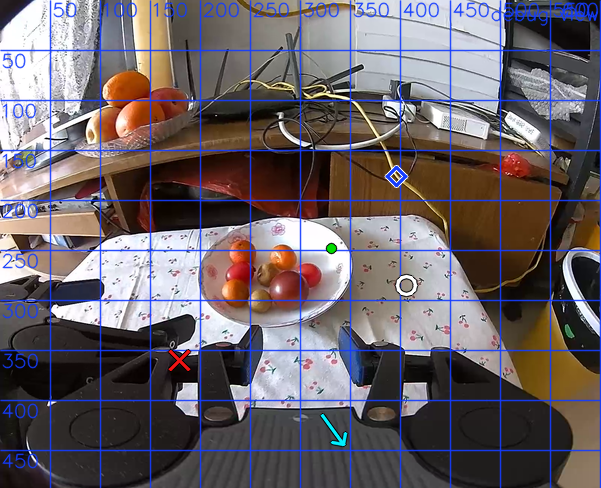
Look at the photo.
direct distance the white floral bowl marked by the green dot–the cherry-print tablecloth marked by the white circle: 10.6 cm
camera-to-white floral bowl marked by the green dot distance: 35.3 cm
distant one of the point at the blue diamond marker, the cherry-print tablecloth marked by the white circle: the point at the blue diamond marker
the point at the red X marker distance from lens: 8.5 cm
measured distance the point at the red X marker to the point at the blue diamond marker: 38.6 cm
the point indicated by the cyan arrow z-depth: 4.7 cm
